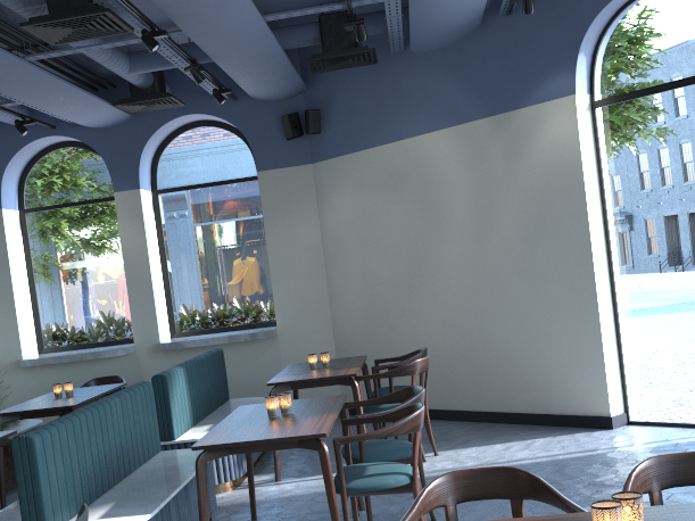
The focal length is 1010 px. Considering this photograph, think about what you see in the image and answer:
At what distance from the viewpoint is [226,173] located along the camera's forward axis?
37.0 ft

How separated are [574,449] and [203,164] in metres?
5.58

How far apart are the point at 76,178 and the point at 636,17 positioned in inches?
250

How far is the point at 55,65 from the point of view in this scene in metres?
9.92

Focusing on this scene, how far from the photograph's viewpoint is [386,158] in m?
9.88

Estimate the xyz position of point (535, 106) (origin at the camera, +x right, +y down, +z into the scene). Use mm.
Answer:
(1528, -1257, 8523)

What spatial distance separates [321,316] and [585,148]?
11.8 feet

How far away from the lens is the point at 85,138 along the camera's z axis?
35.7 feet

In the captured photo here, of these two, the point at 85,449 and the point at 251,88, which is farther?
the point at 251,88

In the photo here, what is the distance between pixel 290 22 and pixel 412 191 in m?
1.96

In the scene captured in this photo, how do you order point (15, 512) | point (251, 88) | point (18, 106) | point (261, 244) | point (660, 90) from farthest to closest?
point (261, 244) → point (18, 106) → point (251, 88) → point (660, 90) → point (15, 512)

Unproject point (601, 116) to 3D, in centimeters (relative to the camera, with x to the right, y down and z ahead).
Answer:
(201, -114, 832)

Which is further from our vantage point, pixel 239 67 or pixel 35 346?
pixel 35 346

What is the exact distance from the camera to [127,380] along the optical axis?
35.7 feet

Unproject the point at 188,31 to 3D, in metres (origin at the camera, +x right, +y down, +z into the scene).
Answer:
(-1.18, -1.69, 7.48)

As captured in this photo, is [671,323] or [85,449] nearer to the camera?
[85,449]

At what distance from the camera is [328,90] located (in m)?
10.4

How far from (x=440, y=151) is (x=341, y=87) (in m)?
1.49

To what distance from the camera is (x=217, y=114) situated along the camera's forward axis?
10.8 metres

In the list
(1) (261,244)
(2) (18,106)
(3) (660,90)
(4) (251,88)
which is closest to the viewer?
(3) (660,90)

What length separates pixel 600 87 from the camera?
8.30 m

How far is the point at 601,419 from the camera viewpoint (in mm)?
8265

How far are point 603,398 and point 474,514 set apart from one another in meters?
2.62
